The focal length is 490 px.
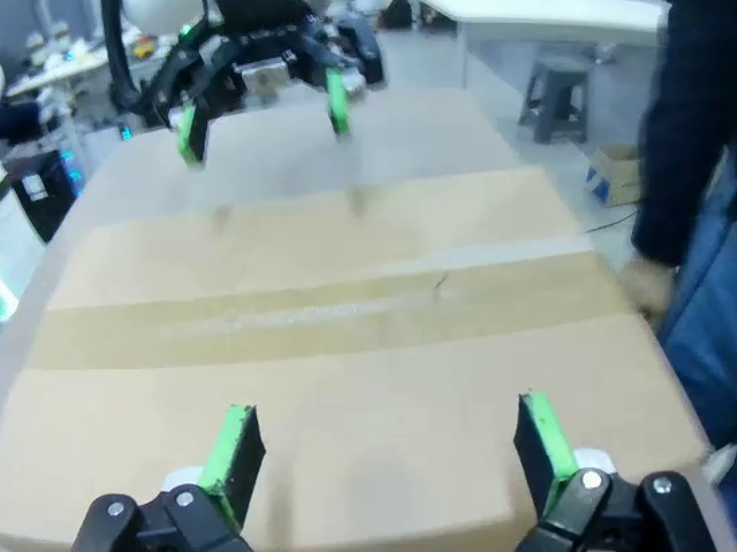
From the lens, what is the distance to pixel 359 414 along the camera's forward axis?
7.29 inches

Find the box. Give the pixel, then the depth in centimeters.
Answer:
[326, 343], 21.7 centimeters

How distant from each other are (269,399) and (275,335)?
3.7 cm

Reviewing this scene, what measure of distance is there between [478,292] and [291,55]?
18.5cm

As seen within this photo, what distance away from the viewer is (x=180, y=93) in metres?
0.29

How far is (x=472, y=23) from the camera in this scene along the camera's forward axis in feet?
3.97

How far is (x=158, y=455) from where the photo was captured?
0.19 meters

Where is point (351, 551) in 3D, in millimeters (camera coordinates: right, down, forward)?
(-5, 92, 147)

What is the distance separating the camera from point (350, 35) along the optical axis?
0.29 metres

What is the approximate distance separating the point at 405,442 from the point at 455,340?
0.05 m

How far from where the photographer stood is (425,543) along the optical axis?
0.482ft

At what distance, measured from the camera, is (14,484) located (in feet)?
0.56

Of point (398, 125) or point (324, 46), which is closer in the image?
point (324, 46)

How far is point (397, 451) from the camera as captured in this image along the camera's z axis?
17.0cm

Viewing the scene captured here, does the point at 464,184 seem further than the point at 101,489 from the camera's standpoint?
Yes

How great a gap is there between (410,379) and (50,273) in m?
0.44

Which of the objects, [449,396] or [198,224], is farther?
[198,224]

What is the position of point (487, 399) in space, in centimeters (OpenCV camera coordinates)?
(4.6, 4.7, 18.0)
